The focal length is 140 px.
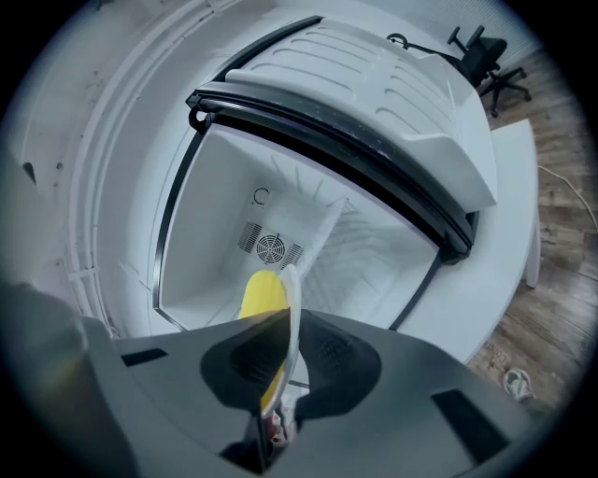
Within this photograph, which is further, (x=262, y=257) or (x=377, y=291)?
(x=262, y=257)

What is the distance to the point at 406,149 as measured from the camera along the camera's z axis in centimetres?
11.2

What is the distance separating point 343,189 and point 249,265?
34.1 centimetres

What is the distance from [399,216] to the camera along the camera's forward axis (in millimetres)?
171

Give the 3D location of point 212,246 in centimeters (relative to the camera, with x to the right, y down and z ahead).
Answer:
(-21.2, 1.7, 33.4)

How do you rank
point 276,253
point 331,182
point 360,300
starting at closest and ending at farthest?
point 331,182 < point 360,300 < point 276,253

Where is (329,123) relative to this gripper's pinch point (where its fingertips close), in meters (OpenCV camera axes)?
(0.040, -0.163, 0.004)

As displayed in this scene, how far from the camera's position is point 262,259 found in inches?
15.80

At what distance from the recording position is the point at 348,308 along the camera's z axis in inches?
13.19

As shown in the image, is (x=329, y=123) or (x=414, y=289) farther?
(x=414, y=289)

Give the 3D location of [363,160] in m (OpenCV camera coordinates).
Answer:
(0.069, -0.081, 0.125)

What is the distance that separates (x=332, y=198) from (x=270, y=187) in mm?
192

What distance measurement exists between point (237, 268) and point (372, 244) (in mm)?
402

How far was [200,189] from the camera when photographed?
0.686ft

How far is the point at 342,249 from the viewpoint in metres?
0.391

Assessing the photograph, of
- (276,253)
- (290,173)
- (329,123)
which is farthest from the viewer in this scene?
(276,253)

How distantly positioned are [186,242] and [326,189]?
10.81 inches

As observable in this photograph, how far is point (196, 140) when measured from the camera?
0.544 feet

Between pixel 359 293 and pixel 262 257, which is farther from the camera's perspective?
pixel 262 257

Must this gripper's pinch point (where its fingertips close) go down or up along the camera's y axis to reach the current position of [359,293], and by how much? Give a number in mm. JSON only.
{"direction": "down", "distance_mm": 85}

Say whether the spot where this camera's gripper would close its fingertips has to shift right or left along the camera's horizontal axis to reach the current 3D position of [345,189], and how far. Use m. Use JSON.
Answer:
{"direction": "right", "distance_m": 0.076}

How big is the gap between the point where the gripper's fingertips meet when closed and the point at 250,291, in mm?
57

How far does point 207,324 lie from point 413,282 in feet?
1.365

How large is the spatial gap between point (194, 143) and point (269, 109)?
13.9 centimetres

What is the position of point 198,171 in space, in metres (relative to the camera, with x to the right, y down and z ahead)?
(-0.152, -0.108, 0.185)

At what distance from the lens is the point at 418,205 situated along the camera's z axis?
0.133 metres

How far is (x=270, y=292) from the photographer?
0.140m
